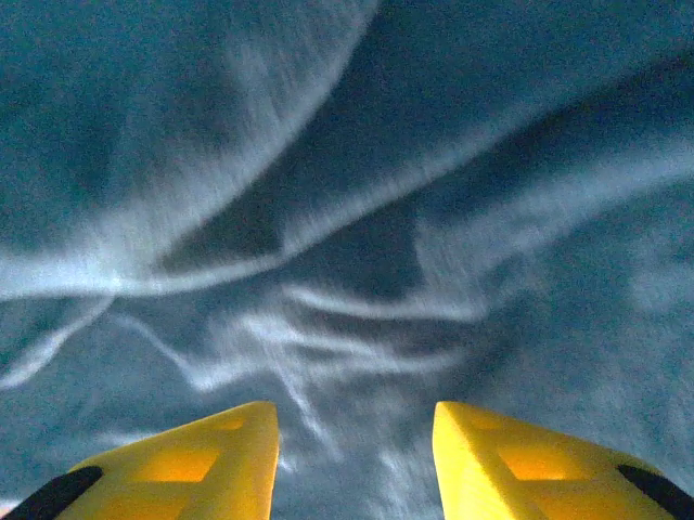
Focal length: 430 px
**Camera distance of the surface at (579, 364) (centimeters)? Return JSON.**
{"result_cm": 11}

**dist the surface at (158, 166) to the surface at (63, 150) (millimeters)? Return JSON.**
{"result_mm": 29}

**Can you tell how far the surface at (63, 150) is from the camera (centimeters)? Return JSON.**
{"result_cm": 12}

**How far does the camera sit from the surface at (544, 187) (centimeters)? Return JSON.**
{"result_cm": 9}

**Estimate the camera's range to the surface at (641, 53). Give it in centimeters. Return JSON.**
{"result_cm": 8}

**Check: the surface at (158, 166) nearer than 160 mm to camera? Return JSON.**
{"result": true}

